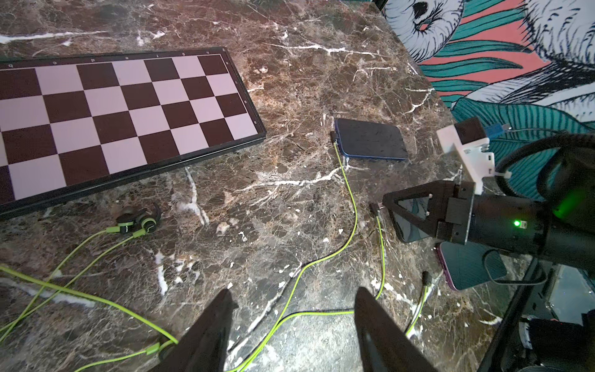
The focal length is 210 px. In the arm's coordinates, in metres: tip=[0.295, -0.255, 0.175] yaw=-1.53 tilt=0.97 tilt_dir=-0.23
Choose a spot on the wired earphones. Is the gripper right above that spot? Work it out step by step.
Wired earphones: at (149, 226)
Where the gripper would land: (239, 291)
Offset right in the image ≈ -0.097 m
Offset up in the image ≈ 0.056 m
Image right, in the arm's axes = (cos(yaw), sin(yaw)) = (cos(-1.53), sin(-1.53)) = (0.041, -0.999)
Image up, in the arm's axes = (-sin(yaw), cos(yaw)) = (0.999, 0.041)
Move = offset right · image right + offset up · image up = -0.097 · (0.041, -0.999) + 0.056 · (0.999, 0.041) = (0.052, 0.099) m
New position = tip + move = (0.295, -0.255) + (0.052, 0.099) = (0.347, -0.156) m
Length of the move = √(0.052² + 0.099²) = 0.112 m
Lined up (within 0.02 m)? 0.112 ≥ 0.02, so no
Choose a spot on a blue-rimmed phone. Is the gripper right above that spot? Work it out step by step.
Blue-rimmed phone: at (370, 140)
Where the gripper would land: (239, 291)
Offset right in the image ≈ 0.209 m
Offset up in the image ≈ 0.230 m
Image right, in the arm's axes = (cos(yaw), sin(yaw)) = (cos(-1.53), sin(-1.53)) = (0.041, -0.999)
Image up, in the arm's axes = (-sin(yaw), cos(yaw)) = (0.999, 0.041)
Move = offset right · image right + offset up · image up = 0.209 · (0.041, -0.999) + 0.230 · (0.999, 0.041) = (0.238, -0.199) m
New position = tip + move = (0.295, -0.255) + (0.238, -0.199) = (0.533, -0.454) m
Length of the move = √(0.238² + (-0.199)²) = 0.310 m
Lined up (within 0.02 m)? 0.310 ≥ 0.02, so no
